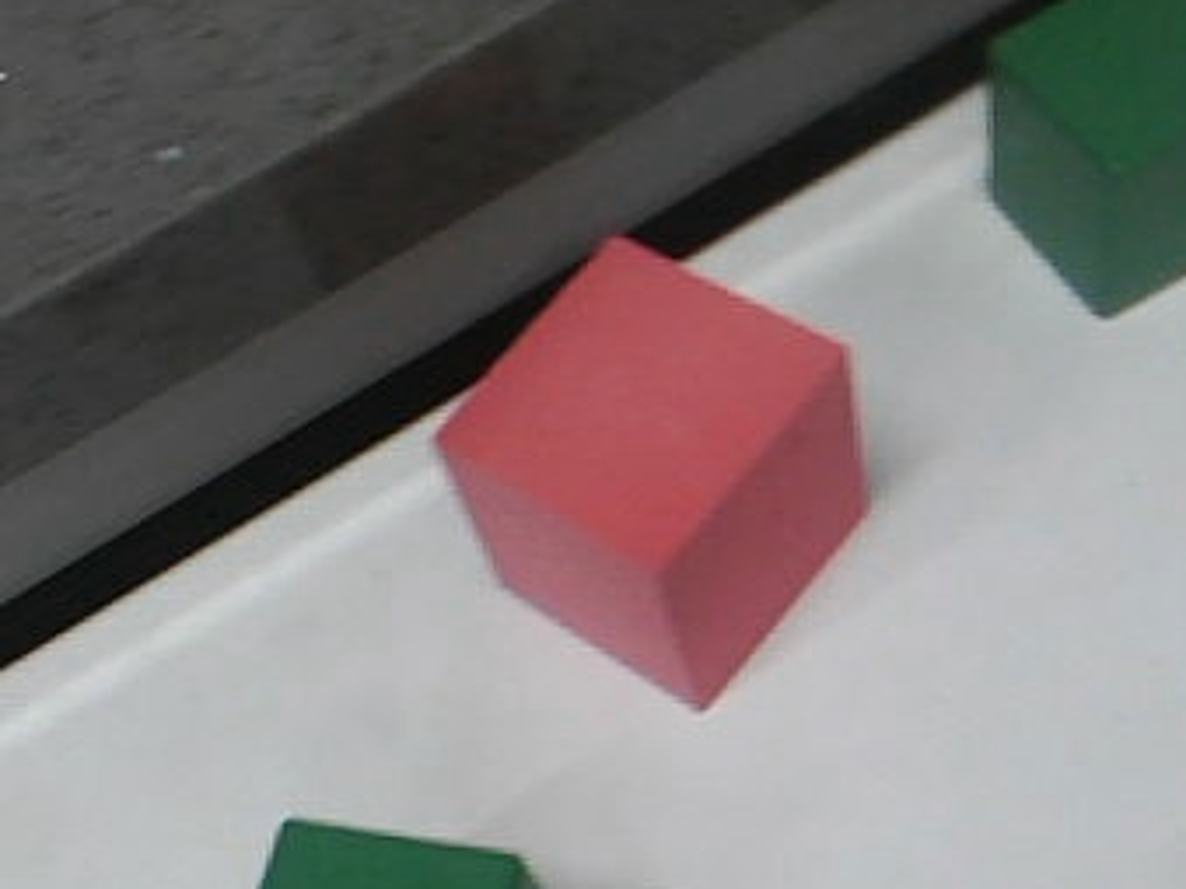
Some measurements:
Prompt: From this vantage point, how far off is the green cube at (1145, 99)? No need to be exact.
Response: 35 cm

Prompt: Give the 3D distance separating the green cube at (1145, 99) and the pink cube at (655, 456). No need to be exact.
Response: 13 cm

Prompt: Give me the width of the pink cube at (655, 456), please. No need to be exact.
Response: 8 cm

